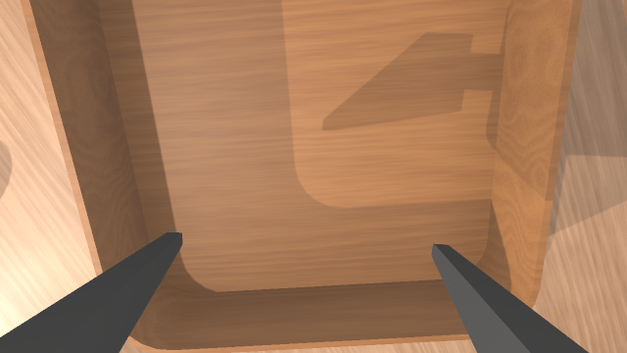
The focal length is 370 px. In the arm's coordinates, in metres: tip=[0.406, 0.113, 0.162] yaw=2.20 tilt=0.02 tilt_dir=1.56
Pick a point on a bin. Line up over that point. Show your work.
Bin: at (310, 156)
Spot straight below the gripper: (309, 160)
Error right in the picture ≈ 0.001 m
Error up in the picture ≈ 0.003 m
Picture right, in the arm's axes = (cos(yaw), sin(yaw)) = (cos(2.20), sin(2.20)) = (-0.589, 0.808)
Picture up, in the arm's axes = (-sin(yaw), cos(yaw)) = (-0.808, -0.589)
Move = error right × picture right + error up × picture up = 0.001 × (-0.589, 0.808) + 0.003 × (-0.808, -0.589) = (-0.003, -0.001) m
Target = tip + move = (0.406, 0.113) + (-0.003, -0.001) = (0.403, 0.112) m
Distance to move = √((-0.003)² + (-0.001)²) = 0.003 m
Lined up to begin with (within 0.02 m)? 0.003 < 0.02, so yes
